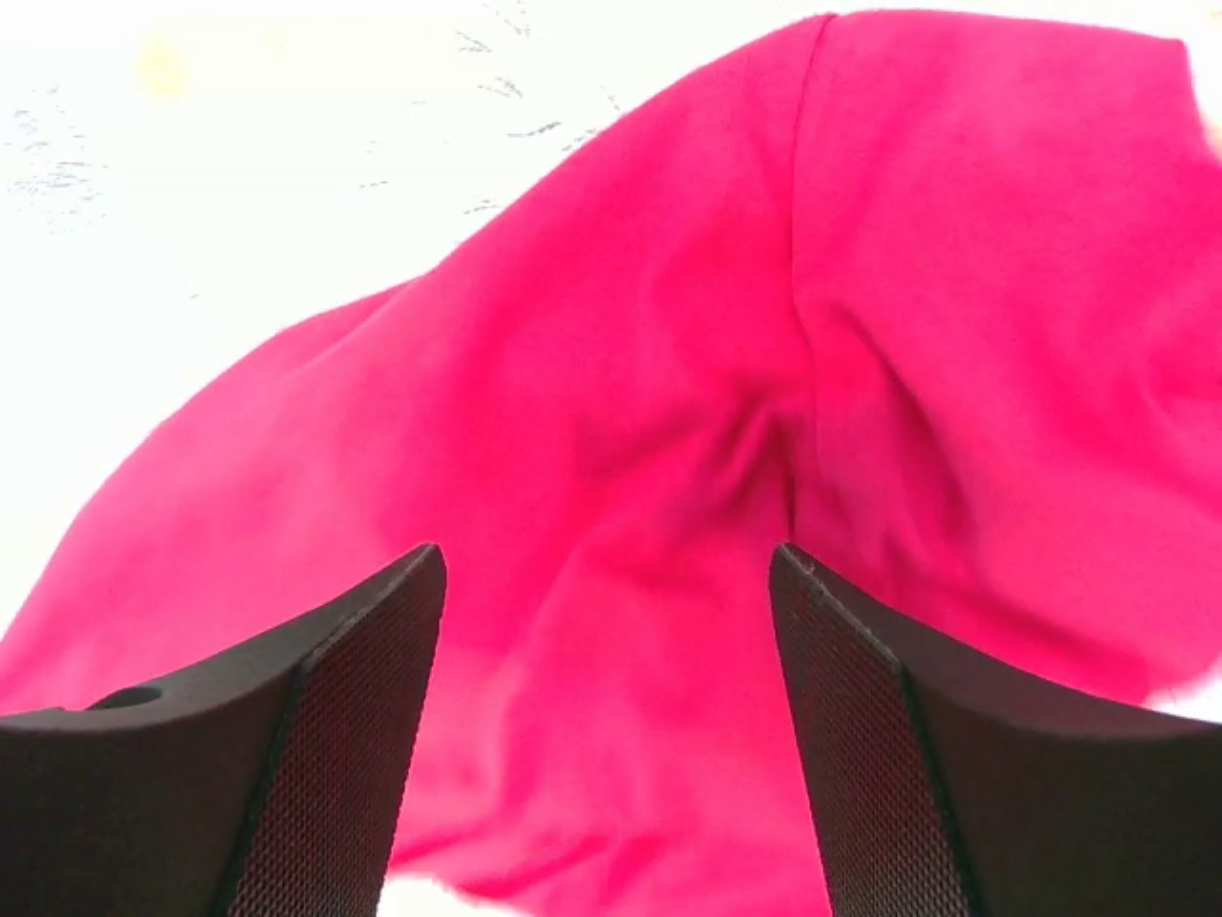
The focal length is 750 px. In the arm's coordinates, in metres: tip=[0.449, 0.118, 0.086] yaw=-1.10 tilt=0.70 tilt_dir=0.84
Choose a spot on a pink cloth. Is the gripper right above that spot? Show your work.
Pink cloth: pixel (650, 383)
Going straight down, the gripper lands at: (663, 500)
Offset right in the picture ≈ -0.004 m
Offset up in the picture ≈ 0.030 m
Picture right, in the arm's axes = (cos(yaw), sin(yaw)) = (cos(-1.10), sin(-1.10)) = (0.454, -0.891)
Picture up, in the arm's axes = (-sin(yaw), cos(yaw)) = (0.891, 0.454)
Move = offset right × picture right + offset up × picture up = -0.004 × (0.454, -0.891) + 0.030 × (0.891, 0.454) = (0.025, 0.017) m
New position = tip + move = (0.449, 0.118) + (0.025, 0.017) = (0.474, 0.135) m
Length of the move = √(0.025² + 0.017²) = 0.030 m
Lined up (within 0.02 m)? 0.030 ≥ 0.02, so no
